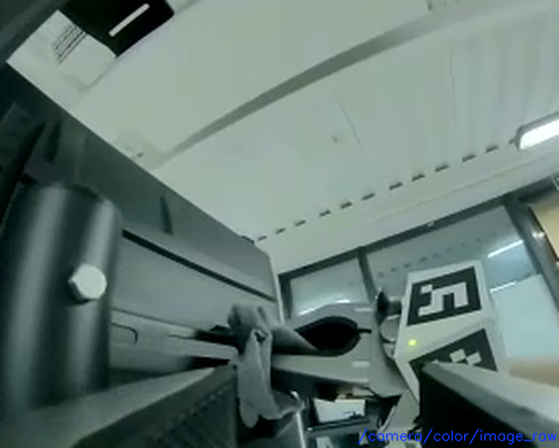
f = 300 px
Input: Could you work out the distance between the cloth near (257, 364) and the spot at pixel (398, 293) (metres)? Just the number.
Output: 0.12
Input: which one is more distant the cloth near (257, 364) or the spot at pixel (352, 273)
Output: spot at pixel (352, 273)
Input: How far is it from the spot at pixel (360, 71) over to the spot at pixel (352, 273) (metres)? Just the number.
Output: 2.27
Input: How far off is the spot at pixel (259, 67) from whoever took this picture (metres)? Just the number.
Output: 1.24
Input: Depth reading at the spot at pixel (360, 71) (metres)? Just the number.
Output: 1.41
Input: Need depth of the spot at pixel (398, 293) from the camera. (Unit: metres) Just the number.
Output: 0.23
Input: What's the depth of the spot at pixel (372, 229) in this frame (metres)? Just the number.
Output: 2.96
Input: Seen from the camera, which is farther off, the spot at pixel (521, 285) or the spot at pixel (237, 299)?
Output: spot at pixel (521, 285)
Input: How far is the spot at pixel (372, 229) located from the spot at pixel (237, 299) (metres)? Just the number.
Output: 2.72
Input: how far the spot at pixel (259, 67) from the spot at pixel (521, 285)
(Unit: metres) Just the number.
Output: 2.83
